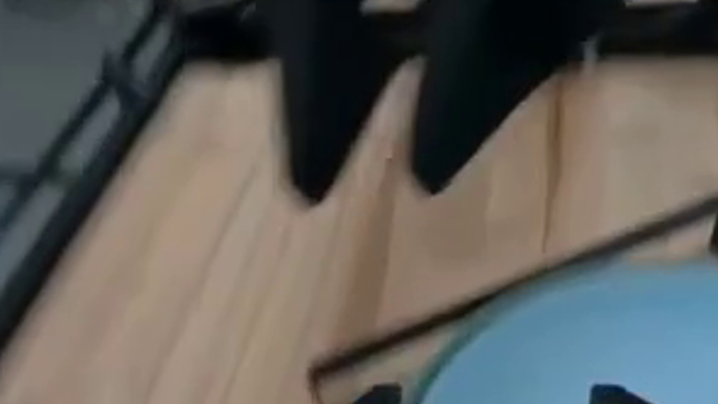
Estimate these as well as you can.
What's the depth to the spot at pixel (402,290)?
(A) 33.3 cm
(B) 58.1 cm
(B)
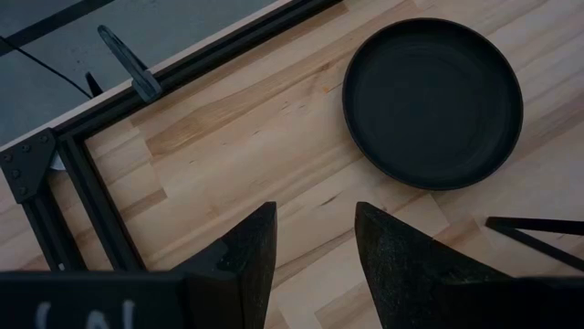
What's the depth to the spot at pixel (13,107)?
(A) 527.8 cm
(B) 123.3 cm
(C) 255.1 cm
(B)
